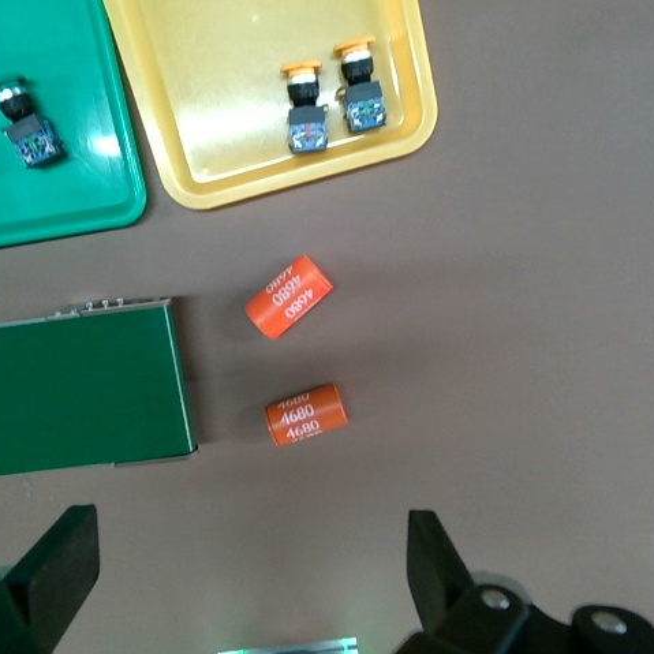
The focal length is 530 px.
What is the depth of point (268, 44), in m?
0.493
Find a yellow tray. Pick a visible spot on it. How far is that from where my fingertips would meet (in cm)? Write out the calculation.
Where the fingertips would meet: pixel (258, 522), depth ≈ 16.4 cm
Yellow tray: pixel (202, 60), depth ≈ 49.5 cm
Forward = object depth − fingertip depth = 49.5 − 16.4 = 33.1 cm
Right of the fingertips ≈ -7.4 cm
Down from the fingertips ≈ -31.3 cm
Straight-line distance = √(forward² + right² + down²) = √(33.1² + (-7.4)² + (-31.3)²) = 46.2 cm
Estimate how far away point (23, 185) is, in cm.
52.1
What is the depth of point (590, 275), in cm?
55.4
